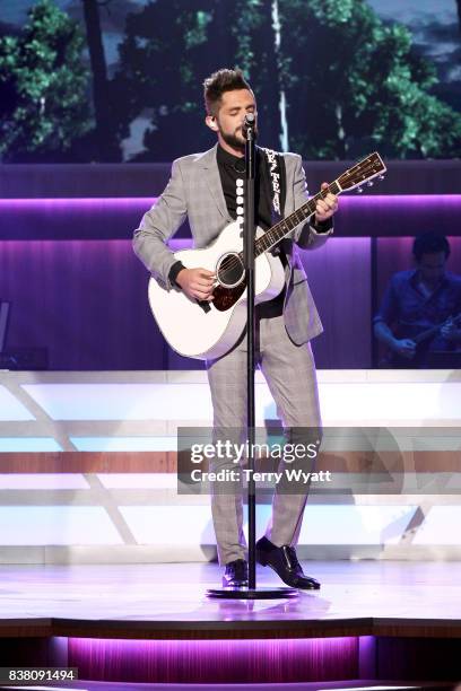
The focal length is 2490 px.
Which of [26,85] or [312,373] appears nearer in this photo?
[312,373]

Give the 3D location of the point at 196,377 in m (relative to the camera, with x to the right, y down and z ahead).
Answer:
(-0.14, 0.13, 9.99)

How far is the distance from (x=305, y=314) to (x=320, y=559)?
7.98 feet

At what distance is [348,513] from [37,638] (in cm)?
367

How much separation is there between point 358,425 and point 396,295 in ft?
10.9

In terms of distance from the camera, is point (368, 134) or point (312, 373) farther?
point (368, 134)

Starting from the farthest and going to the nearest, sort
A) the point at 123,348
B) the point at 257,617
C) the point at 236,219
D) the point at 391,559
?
the point at 123,348 → the point at 391,559 → the point at 236,219 → the point at 257,617

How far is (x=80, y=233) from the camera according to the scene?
16.0m

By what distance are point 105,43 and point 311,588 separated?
30.1 feet

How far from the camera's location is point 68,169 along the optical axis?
16.0m

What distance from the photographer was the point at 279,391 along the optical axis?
767 cm

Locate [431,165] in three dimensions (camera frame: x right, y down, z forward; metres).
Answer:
(1.28, -1.15, 15.91)

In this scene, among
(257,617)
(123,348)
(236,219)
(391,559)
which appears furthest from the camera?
(123,348)

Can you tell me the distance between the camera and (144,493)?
10.00 metres

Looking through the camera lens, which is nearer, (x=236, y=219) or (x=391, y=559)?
(x=236, y=219)

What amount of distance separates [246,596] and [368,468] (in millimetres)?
2993

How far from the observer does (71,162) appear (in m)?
16.2

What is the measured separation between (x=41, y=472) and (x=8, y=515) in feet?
0.72

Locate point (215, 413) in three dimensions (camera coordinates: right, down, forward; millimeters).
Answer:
(-47, 210, 7672)

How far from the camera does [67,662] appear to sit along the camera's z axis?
21.0 ft

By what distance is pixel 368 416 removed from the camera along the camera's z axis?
394 inches

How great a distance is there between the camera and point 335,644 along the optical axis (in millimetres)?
6344

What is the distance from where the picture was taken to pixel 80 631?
20.5 ft
